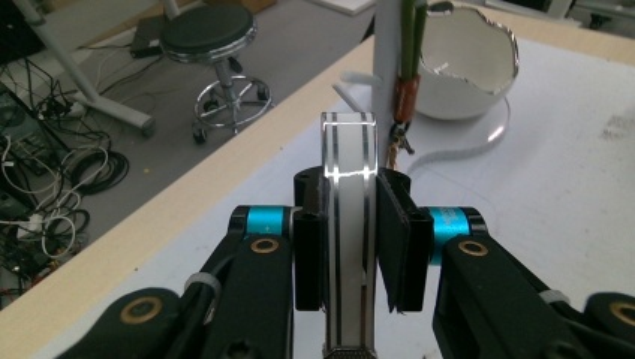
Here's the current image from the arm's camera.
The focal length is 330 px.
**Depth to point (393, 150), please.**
It's about 24.2 cm away.

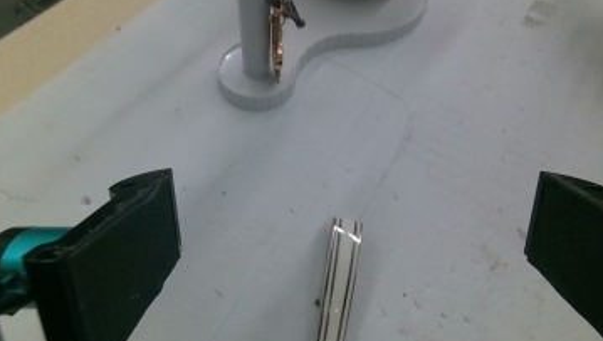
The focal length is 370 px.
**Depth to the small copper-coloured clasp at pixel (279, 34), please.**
It's about 22.7 cm away.

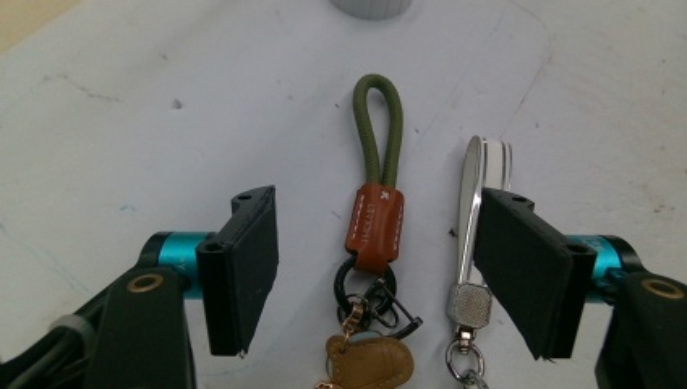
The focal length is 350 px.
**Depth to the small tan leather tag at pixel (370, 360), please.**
It's about 13.9 cm away.

